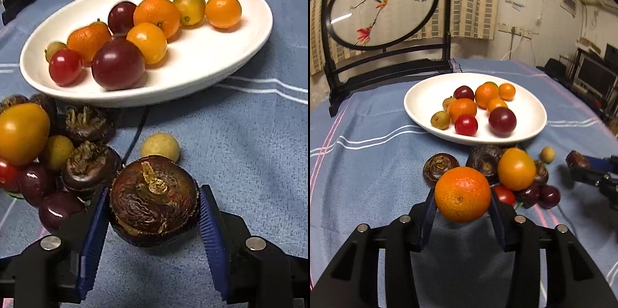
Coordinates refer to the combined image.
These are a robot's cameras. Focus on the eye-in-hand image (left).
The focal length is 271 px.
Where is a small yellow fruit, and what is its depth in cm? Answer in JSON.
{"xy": [160, 147], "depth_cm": 15.6}
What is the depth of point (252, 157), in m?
0.16
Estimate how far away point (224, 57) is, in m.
0.22
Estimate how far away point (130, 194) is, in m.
0.10
